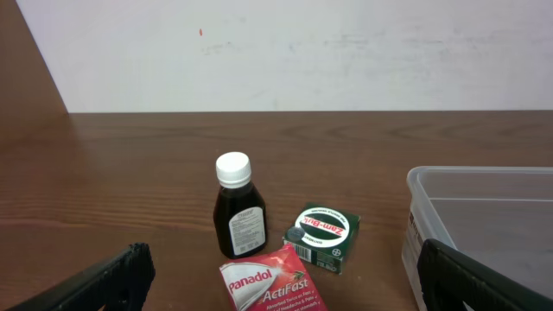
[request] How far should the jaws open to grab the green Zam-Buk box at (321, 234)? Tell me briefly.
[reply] 61 mm
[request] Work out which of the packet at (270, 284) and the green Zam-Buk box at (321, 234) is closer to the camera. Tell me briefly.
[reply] The packet sits closer.
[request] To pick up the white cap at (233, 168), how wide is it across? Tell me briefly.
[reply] Somewhere near 29 mm.
